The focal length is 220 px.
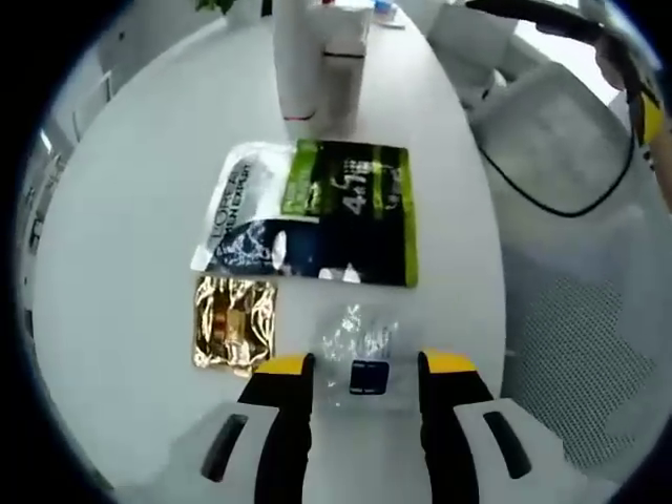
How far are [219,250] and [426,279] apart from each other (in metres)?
0.145

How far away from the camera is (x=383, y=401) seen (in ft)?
0.394

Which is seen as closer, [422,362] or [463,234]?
[422,362]

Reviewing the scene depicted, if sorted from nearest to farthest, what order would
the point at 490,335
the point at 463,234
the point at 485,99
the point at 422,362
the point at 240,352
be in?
the point at 422,362 → the point at 240,352 → the point at 490,335 → the point at 463,234 → the point at 485,99

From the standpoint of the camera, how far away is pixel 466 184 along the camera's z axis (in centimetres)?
17.6

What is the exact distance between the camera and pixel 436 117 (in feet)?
0.667

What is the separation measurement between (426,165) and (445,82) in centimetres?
21.4

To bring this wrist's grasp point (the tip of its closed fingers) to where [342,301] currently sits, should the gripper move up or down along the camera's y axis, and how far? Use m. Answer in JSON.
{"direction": "up", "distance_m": 0.024}

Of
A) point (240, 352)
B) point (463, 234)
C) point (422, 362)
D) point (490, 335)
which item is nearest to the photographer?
point (422, 362)

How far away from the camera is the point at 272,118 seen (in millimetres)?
178

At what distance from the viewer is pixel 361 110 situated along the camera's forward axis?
0.191m

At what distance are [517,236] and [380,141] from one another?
15.3 cm

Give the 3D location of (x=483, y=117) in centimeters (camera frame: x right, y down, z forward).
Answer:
(15.5, -17.4, 20.0)

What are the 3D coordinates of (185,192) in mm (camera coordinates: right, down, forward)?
(-151, -58, 146)

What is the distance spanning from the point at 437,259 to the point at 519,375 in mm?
127

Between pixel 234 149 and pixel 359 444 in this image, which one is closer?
pixel 359 444

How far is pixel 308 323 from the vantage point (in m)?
0.130

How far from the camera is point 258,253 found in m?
0.137

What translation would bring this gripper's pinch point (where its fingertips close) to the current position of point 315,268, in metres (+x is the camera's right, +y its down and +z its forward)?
(-0.024, -0.045, 0.014)

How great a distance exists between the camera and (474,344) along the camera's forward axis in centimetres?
13.6

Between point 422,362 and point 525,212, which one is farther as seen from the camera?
point 525,212

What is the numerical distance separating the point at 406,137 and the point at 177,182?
222 mm

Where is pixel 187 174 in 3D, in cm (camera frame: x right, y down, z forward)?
(-15.8, -7.8, 15.1)

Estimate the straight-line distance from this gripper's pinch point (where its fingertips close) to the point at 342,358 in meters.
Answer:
0.012

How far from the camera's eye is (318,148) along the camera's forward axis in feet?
0.543

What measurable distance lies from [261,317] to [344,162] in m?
0.129

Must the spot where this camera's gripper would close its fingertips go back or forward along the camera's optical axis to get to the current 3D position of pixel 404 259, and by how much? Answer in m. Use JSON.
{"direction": "forward", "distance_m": 0.023}
